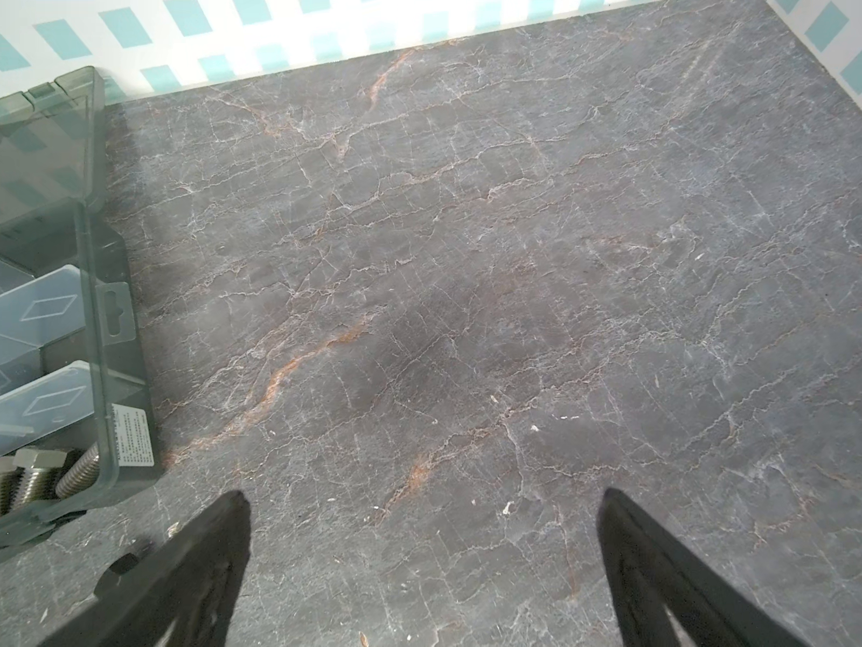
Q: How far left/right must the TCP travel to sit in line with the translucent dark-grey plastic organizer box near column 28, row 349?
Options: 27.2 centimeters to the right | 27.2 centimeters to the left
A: 27.2 centimeters to the left
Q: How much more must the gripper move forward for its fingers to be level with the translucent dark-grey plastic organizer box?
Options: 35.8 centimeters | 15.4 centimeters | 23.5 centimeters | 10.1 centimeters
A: 15.4 centimeters
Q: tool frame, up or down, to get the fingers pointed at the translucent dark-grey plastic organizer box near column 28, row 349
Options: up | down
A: down
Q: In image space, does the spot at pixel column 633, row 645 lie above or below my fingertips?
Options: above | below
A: below
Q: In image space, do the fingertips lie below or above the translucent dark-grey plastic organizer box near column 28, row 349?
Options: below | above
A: below
